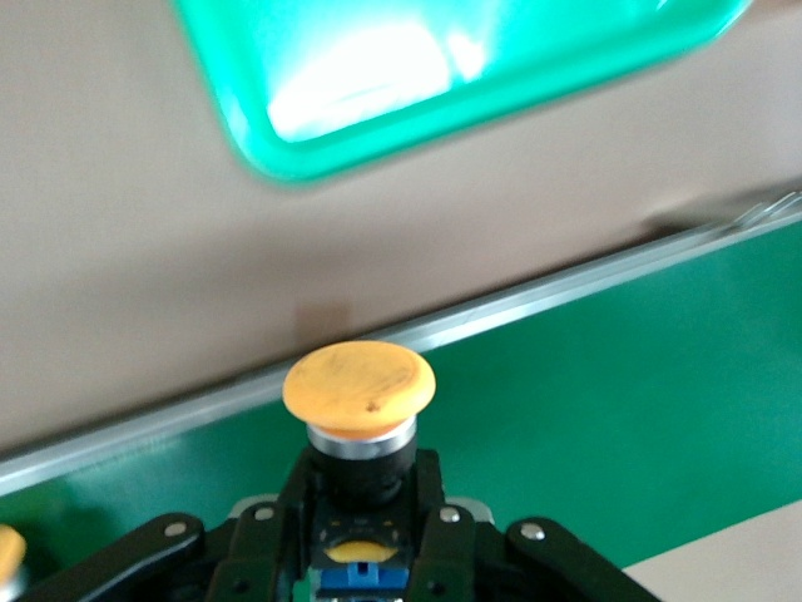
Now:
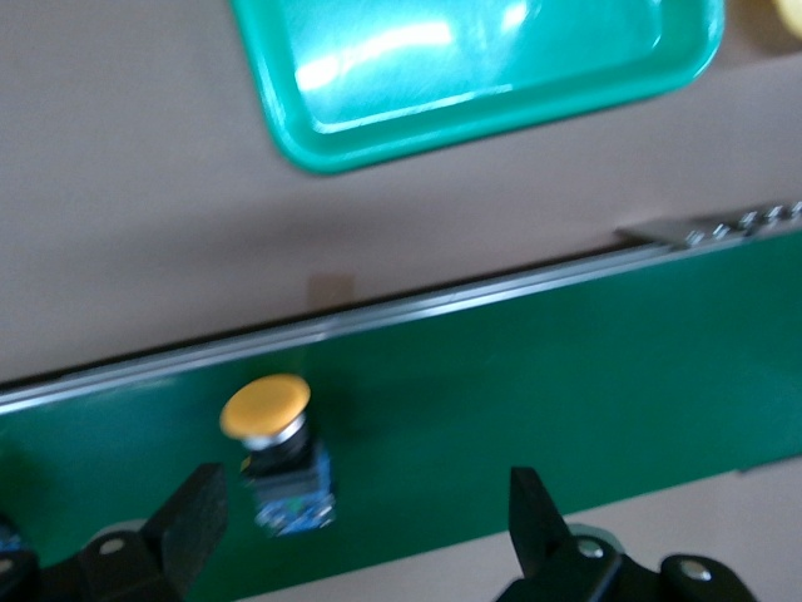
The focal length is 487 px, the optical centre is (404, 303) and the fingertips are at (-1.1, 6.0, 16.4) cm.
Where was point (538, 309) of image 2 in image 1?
[564, 323]
